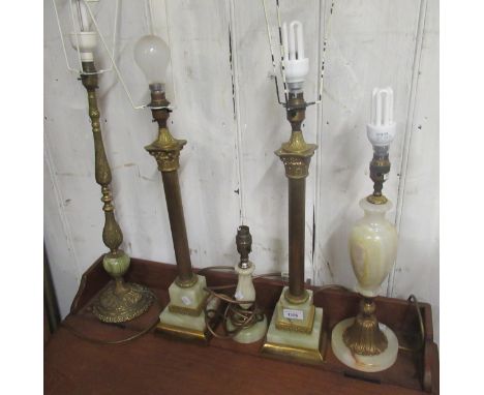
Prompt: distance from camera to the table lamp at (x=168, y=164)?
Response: I'd say 1044 mm.

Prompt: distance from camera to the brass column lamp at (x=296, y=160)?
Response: I'd say 972 mm.

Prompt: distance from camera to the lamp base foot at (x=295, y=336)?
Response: I'd say 1061 mm.

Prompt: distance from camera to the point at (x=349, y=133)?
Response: I'd say 1048 mm.

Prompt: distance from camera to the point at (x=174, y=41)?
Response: I'd say 1076 mm.

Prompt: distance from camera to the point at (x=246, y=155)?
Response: I'd say 1117 mm.

